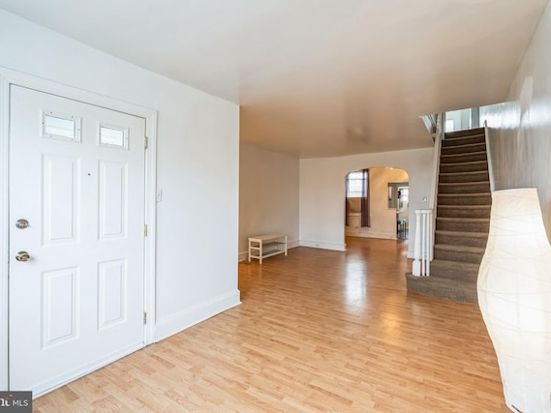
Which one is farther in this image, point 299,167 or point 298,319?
point 299,167

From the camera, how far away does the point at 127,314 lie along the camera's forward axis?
2.39 meters

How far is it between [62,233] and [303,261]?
4671 millimetres

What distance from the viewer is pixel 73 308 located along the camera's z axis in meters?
2.06

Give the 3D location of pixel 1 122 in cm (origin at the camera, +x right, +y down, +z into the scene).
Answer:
(-170, -52, 171)

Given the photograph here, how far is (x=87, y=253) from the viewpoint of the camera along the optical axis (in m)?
2.14

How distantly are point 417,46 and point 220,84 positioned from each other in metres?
1.79

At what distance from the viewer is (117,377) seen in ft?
6.76

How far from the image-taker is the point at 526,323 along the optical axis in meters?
1.34

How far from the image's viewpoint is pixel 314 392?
1.90 meters

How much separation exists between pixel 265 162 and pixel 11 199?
16.9 feet

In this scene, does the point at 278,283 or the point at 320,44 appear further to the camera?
the point at 278,283

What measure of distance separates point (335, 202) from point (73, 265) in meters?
6.29

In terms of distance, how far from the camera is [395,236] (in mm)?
9571

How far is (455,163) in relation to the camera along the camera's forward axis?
5347mm

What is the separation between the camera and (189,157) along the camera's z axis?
9.43ft

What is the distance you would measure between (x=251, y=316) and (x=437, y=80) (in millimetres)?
3164

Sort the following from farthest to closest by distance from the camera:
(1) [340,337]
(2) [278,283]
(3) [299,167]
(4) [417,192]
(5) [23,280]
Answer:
(3) [299,167], (4) [417,192], (2) [278,283], (1) [340,337], (5) [23,280]

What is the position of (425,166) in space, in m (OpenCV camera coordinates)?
(3.40, -0.90, 6.24)

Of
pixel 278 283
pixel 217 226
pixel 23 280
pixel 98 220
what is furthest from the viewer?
pixel 278 283

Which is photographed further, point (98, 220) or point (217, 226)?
point (217, 226)

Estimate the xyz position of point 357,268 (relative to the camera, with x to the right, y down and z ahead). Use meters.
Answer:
(1.63, 1.23, 5.46)

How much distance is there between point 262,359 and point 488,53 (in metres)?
3.12
